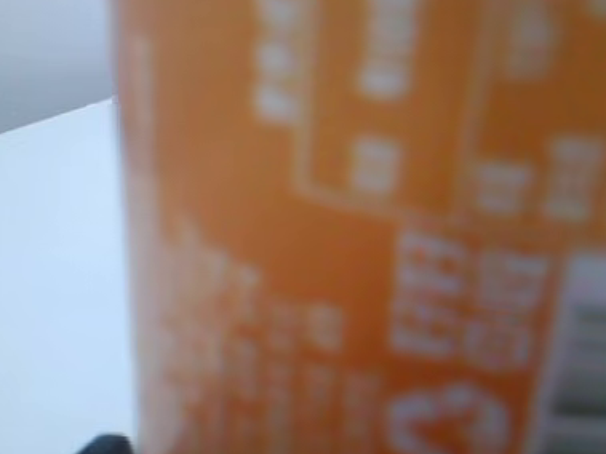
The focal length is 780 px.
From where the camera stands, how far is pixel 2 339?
1.006ft

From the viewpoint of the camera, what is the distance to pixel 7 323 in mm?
315

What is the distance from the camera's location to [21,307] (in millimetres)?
325

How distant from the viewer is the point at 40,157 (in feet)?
1.432

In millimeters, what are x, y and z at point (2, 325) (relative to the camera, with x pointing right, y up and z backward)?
(-117, -39, -313)

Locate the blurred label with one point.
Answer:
(470, 267)

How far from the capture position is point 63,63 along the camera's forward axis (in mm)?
571

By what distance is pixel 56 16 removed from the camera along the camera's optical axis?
557 millimetres

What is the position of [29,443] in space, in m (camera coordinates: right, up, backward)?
(-0.090, -0.072, -0.264)

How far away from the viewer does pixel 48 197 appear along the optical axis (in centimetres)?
40.2

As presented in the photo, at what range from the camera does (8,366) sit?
294mm
